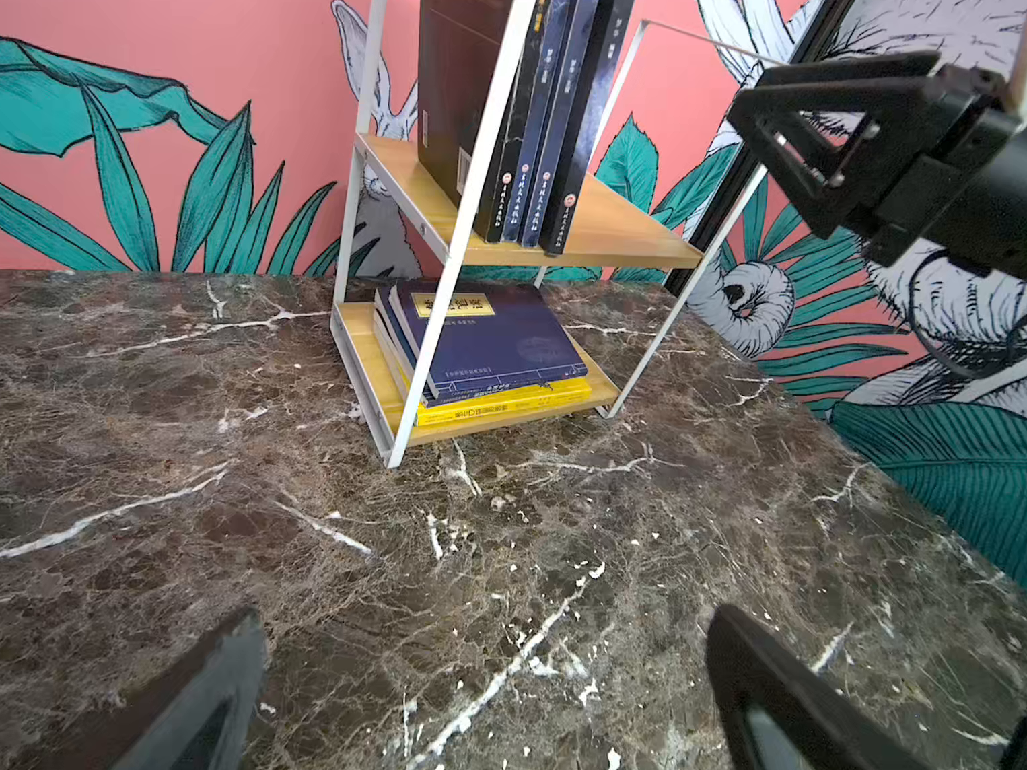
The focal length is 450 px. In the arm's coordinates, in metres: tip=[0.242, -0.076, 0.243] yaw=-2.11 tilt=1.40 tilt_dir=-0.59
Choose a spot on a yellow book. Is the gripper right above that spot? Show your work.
Yellow book: pixel (499, 404)
Going straight down, the gripper lands: below the picture
Gap right in the picture ≈ 0.074 m
Gap up in the picture ≈ 0.294 m
Picture right, in the arm's axes = (cos(yaw), sin(yaw)) = (cos(-2.11), sin(-2.11)) = (-0.513, -0.858)
Picture up, in the arm's axes = (-sin(yaw), cos(yaw)) = (0.858, -0.513)
Move = gap right * picture right + gap up * picture up = 0.074 * (-0.513, -0.858) + 0.294 * (0.858, -0.513) = (0.214, -0.214) m
Target = tip + move = (0.242, -0.076) + (0.214, -0.214) = (0.456, -0.290) m
Distance to move = sqrt(0.214^2 + (-0.214)^2) = 0.303 m
Lined up (within 0.02 m)? 0.303 >= 0.02, so no
